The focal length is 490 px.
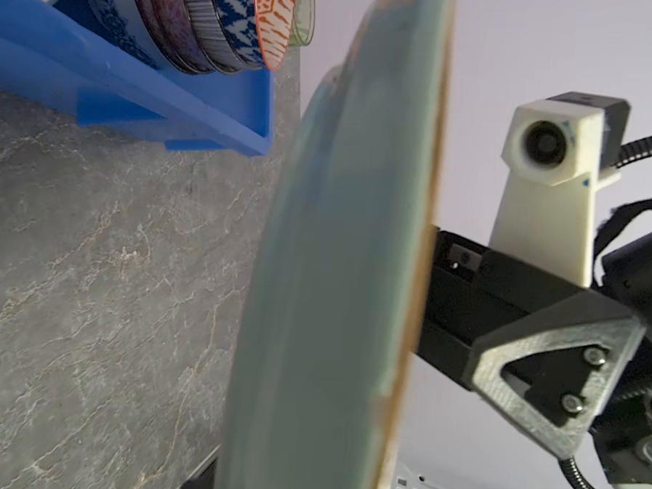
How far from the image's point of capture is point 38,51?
0.475ft

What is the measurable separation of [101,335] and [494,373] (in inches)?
9.46

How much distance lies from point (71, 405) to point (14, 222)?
117 mm

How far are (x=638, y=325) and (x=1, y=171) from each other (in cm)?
29.9

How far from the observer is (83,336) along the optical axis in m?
0.294

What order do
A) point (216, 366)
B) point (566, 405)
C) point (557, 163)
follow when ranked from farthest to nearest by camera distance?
point (216, 366) > point (557, 163) > point (566, 405)

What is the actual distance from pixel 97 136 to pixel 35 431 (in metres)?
0.175

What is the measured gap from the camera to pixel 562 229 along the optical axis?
0.259 metres

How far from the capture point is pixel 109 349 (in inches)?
12.64

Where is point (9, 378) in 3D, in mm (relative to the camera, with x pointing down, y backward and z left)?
(68, -239, 170)

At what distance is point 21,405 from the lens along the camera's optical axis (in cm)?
24.8

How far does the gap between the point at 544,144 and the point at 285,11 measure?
0.157m

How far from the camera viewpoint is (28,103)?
24.5cm

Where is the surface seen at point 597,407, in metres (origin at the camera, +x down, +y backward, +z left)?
(0.063, -0.231, -0.109)

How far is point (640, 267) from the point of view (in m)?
0.305

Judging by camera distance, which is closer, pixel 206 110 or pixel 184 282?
pixel 206 110

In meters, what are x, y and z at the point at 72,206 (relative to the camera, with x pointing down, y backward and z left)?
(-0.022, -0.281, 0.158)

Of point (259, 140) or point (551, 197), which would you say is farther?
point (259, 140)

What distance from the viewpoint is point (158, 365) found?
38.1cm

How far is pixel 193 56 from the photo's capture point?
0.843 feet

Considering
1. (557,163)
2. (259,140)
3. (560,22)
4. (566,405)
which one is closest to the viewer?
(566,405)

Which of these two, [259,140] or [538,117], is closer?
[538,117]

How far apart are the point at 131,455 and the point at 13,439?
0.120m
